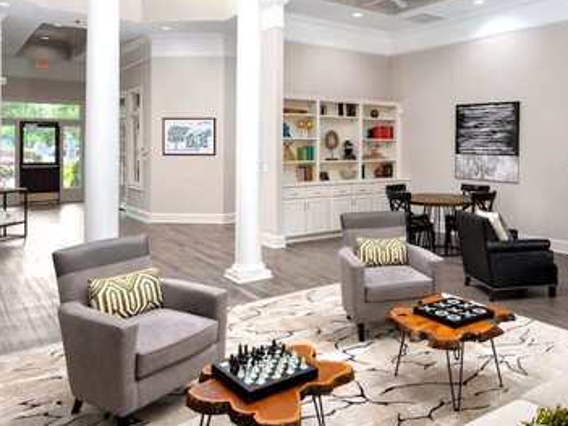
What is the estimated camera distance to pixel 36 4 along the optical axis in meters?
8.40

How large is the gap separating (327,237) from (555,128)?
12.8 feet

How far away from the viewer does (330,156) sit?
30.3 ft

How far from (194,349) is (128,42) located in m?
9.26

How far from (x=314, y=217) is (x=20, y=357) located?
5139 mm

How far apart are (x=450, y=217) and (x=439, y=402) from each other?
438cm

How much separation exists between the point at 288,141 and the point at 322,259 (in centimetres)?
255

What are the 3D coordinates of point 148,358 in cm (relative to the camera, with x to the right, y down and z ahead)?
(-68, 75, 292)

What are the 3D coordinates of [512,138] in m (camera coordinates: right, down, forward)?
(3.46, -1.13, 7.66)

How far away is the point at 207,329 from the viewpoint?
10.7ft

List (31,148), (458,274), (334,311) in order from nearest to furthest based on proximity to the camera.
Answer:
(334,311), (458,274), (31,148)

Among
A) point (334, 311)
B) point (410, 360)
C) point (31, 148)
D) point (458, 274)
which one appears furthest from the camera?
point (31, 148)

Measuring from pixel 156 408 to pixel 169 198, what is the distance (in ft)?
25.0

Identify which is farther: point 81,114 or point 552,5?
point 81,114

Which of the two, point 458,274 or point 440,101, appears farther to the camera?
point 440,101

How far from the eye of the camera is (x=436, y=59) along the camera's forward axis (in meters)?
8.89

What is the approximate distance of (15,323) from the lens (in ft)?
16.1

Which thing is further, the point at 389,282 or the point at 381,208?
the point at 381,208

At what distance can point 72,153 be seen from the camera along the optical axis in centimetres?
1521

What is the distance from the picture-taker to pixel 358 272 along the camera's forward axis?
4028 mm

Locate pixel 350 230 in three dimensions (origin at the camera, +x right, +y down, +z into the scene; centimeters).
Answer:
(60, 16, 473)

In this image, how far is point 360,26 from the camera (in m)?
9.27

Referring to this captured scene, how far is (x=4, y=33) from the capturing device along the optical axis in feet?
34.7
